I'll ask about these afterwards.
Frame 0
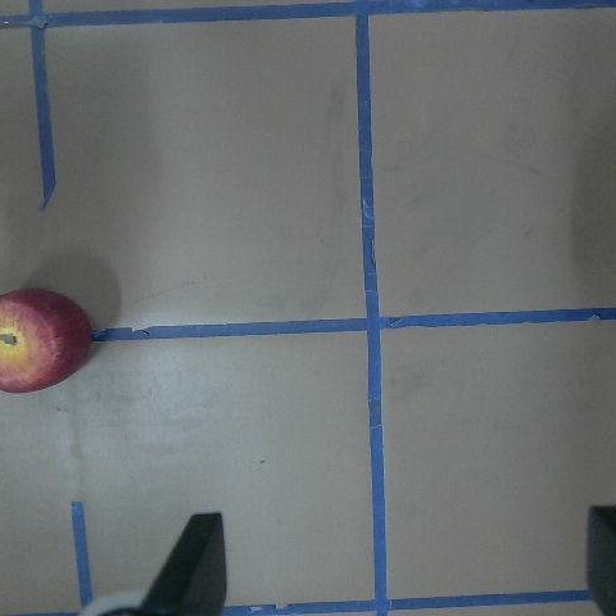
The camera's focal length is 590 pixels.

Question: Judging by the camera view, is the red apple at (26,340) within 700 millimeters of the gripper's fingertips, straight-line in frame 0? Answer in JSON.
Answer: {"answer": true}

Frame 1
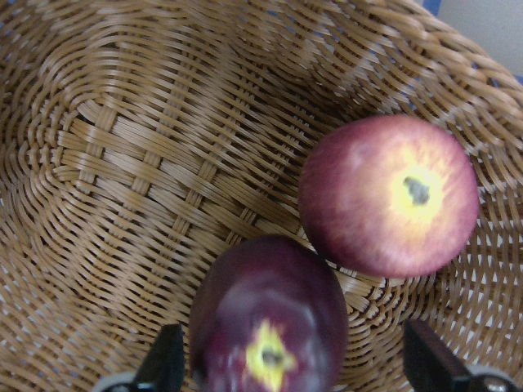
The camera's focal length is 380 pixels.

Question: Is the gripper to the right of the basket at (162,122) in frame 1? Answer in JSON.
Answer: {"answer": true}

